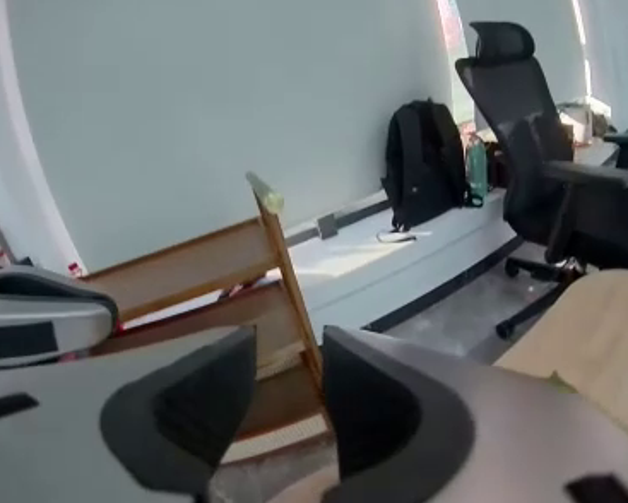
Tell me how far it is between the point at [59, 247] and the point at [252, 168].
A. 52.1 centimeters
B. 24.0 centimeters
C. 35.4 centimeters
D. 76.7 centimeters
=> D
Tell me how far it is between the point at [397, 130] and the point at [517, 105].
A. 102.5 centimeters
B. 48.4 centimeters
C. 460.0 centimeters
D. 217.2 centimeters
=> B
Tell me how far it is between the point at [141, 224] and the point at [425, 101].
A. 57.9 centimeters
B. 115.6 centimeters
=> B
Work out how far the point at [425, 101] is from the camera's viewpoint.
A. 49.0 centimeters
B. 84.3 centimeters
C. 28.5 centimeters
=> B
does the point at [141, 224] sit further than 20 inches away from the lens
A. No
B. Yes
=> B
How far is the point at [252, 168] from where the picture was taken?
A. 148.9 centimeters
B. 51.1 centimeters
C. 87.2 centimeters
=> C
